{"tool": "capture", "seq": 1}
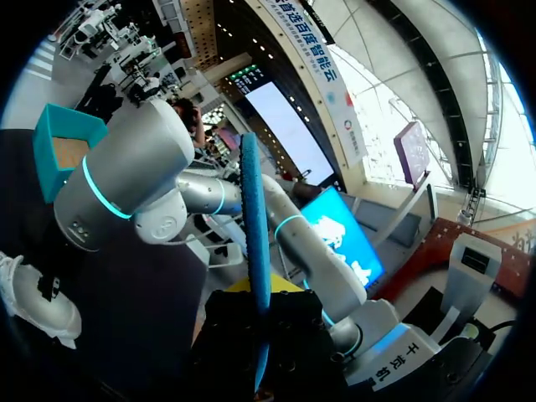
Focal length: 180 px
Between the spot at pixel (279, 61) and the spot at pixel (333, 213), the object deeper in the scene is the spot at pixel (279, 61).
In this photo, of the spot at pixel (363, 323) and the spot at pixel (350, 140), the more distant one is the spot at pixel (350, 140).
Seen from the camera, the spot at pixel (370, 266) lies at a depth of 142 cm.
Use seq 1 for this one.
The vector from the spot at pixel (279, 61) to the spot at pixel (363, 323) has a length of 811 cm.
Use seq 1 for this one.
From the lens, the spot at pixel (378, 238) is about 172 cm away.
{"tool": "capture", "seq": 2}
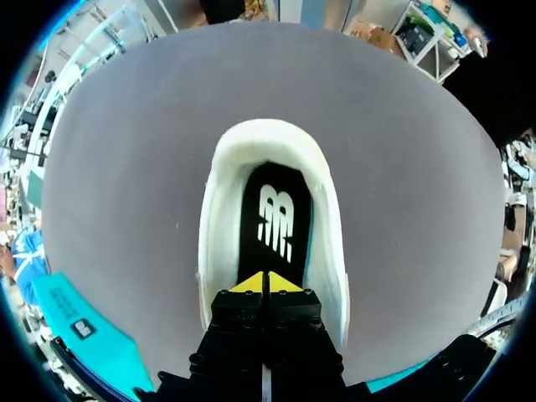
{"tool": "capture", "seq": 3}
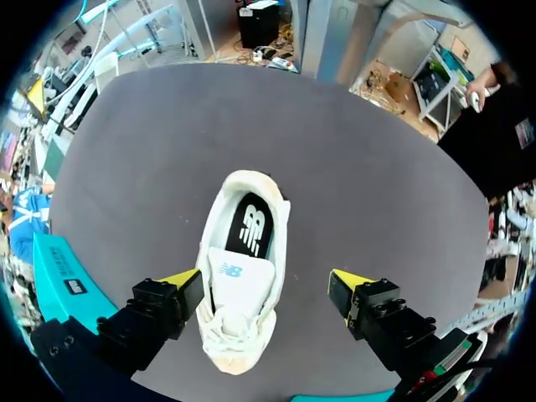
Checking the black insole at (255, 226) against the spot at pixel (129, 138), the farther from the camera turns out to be the spot at pixel (129, 138).
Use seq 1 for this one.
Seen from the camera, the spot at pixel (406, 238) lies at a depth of 208 cm.
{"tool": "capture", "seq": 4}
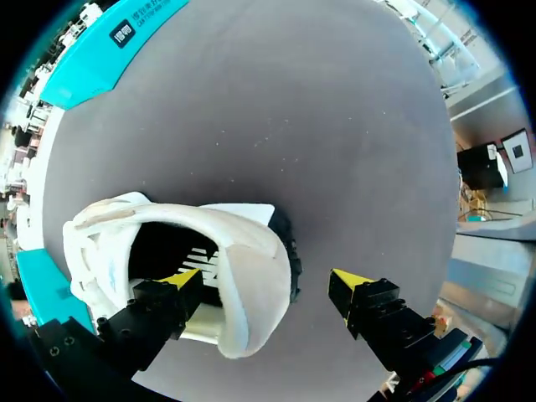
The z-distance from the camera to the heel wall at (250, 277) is 6 cm.
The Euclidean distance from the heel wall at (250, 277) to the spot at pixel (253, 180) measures 12 cm.
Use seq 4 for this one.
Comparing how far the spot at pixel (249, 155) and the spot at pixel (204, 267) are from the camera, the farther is the spot at pixel (249, 155).
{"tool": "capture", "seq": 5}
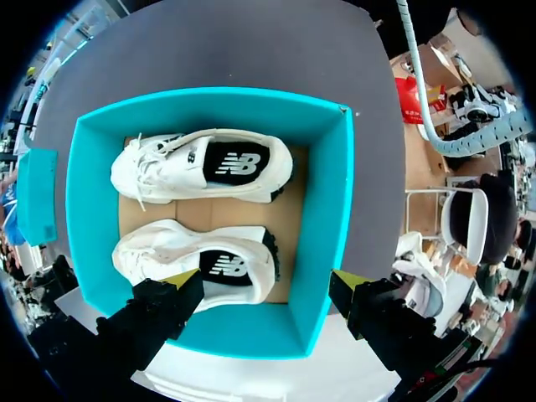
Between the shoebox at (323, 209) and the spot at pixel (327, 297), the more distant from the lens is the shoebox at (323, 209).
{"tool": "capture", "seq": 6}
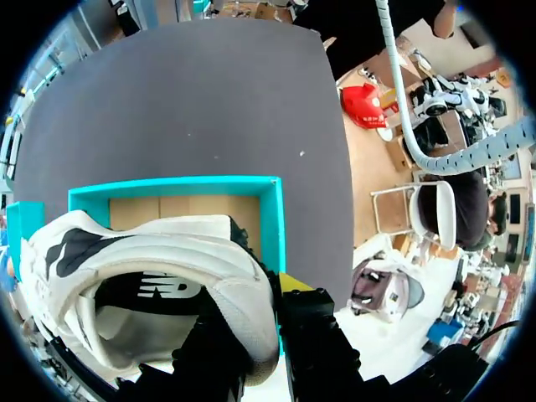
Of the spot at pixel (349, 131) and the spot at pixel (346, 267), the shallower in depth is the spot at pixel (346, 267).
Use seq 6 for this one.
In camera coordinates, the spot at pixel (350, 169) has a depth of 41 cm.
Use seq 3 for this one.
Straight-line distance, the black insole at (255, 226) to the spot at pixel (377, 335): 19 cm.
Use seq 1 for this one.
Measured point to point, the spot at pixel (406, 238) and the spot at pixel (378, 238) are 96 cm apart.
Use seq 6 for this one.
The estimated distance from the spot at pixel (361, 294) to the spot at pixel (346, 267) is 66 cm.
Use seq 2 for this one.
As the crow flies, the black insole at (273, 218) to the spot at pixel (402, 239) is 17 cm.
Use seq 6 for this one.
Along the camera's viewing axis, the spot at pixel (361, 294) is 84 cm out.
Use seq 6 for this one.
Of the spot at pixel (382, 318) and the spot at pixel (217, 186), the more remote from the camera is the spot at pixel (382, 318).
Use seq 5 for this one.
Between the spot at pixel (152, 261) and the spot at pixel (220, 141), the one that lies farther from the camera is the spot at pixel (220, 141).
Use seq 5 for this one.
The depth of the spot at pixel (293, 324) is 23 cm.
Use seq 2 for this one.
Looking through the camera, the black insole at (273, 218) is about 14 cm away.
